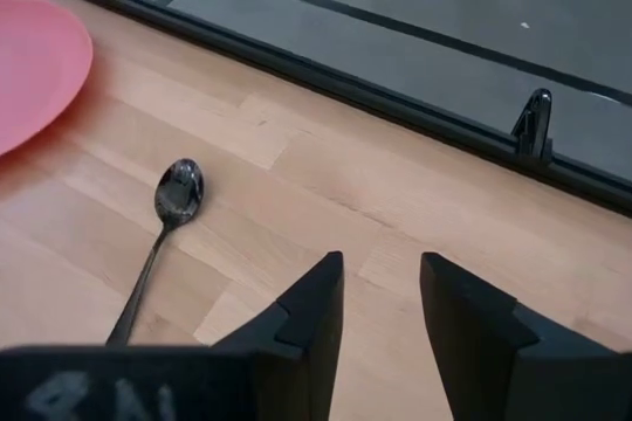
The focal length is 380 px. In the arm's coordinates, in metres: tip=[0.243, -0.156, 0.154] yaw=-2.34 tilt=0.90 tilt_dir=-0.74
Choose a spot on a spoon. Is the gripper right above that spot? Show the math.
Spoon: pixel (178, 197)
Spot straight below the gripper: (372, 368)
Gap right in the image ≈ -0.149 m
Gap up in the image ≈ 0.123 m
Image right, in the arm's axes = (cos(yaw), sin(yaw)) = (cos(-2.34), sin(-2.34)) = (-0.696, -0.718)
Image up, in the arm's axes = (-sin(yaw), cos(yaw)) = (0.718, -0.696)
Move = gap right * image right + gap up * image up = -0.149 * (-0.696, -0.718) + 0.123 * (0.718, -0.696) = (0.192, 0.021) m
Goal = tip + move = (0.243, -0.156) + (0.192, 0.021) = (0.435, -0.135) m
Distance to move = sqrt(0.192^2 + 0.021^2) = 0.193 m
Lined up (within 0.02 m)? 0.193 >= 0.02, so no
